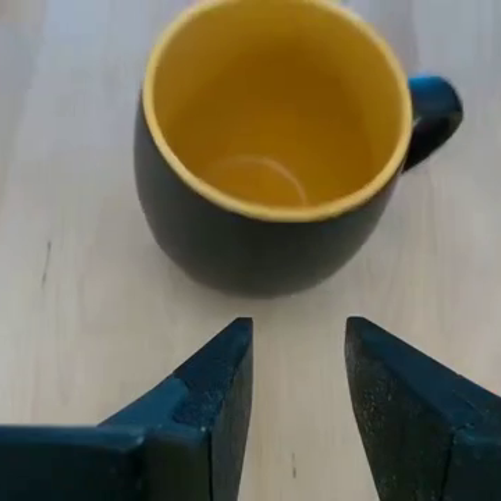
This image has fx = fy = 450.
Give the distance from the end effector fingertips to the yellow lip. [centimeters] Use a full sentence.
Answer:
Distance from the claw tips to the yellow lip is estimated at 3.7 cm.
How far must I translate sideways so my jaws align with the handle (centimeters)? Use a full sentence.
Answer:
The lateral shift required before the jaws line up with the handle is 5.8 cm to the right.
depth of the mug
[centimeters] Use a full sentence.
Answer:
The mug sits 19.6 cm from the camera.
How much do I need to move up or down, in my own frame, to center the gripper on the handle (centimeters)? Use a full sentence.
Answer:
The vertical component of the handle's offset from the gripper axis, in the wrist image, is 5.3 cm up.
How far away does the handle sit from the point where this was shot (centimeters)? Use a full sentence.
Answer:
In camera coordinates, the handle has a depth of 17.0 cm.
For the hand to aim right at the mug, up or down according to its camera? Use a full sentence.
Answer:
In the camera picture, the vertical way to aim at the mug is up.
